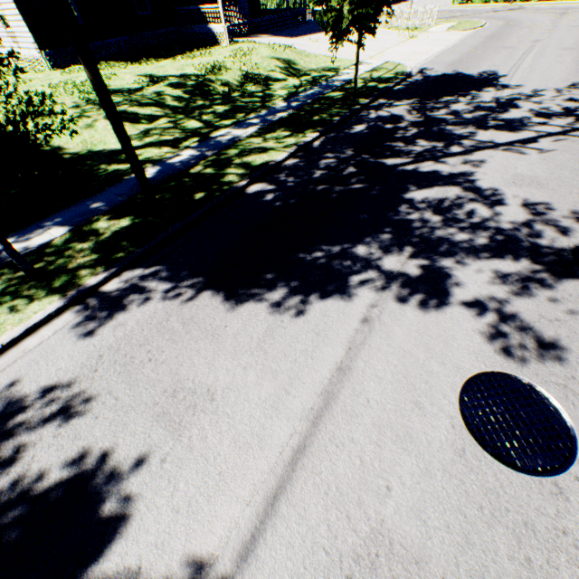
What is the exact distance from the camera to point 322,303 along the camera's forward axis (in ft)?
15.2

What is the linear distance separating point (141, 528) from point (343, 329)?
3.19 metres

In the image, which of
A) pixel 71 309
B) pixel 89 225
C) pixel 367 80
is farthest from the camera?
pixel 367 80

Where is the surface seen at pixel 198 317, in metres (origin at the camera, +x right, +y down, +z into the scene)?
(-1.45, 0.46, 4.63)

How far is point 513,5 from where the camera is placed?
2872 cm

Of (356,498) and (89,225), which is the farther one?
(89,225)

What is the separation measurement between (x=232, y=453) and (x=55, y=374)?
114 inches

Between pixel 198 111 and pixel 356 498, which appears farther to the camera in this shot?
pixel 198 111

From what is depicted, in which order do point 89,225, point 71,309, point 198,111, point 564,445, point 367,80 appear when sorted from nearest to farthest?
point 564,445, point 71,309, point 89,225, point 198,111, point 367,80

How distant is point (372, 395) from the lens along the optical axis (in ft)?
11.8

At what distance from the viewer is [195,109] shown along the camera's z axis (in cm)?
1196

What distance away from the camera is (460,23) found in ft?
75.8

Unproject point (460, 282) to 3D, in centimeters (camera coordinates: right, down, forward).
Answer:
(280, -11, 473)

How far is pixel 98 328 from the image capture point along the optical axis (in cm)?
463

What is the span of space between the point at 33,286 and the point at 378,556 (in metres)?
6.54

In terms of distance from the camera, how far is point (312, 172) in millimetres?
7785

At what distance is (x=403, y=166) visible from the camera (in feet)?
25.1

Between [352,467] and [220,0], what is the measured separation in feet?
86.8

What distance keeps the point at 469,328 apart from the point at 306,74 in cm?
1657

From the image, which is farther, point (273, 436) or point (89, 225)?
point (89, 225)

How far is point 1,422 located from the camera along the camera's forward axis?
370 centimetres

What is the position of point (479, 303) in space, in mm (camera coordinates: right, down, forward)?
(2895, 214, 4422)

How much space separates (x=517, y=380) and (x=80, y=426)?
17.9ft
